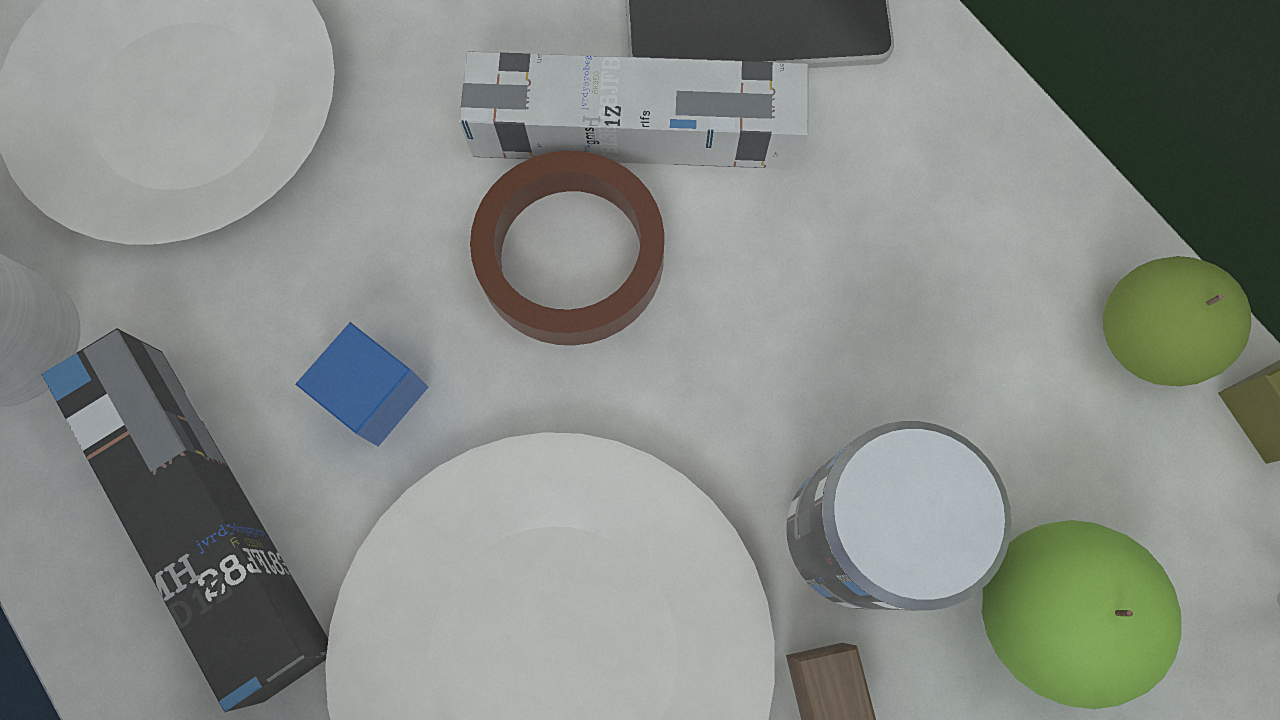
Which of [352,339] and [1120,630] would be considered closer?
[1120,630]

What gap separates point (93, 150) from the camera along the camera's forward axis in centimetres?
52.7

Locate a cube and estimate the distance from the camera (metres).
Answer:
(362, 385), 0.455 metres

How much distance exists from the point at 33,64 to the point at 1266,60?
0.743 meters

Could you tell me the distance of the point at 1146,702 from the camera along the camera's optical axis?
1.485 feet

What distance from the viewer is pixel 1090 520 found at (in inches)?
18.67

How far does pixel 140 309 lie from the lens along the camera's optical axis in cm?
50.8

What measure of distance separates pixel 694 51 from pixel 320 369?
269mm

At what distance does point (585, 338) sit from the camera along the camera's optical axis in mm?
490

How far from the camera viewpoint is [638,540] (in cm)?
46.8

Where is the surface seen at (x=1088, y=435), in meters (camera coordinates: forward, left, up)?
(0.485, -0.230, -0.039)

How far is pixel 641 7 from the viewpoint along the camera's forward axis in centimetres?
54.1

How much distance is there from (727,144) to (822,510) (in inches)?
8.50

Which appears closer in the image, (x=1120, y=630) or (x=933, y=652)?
(x=1120, y=630)

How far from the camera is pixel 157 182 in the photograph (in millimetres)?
522

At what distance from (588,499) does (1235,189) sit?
54.5 centimetres

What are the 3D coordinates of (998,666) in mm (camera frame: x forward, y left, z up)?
(457, -174, -148)
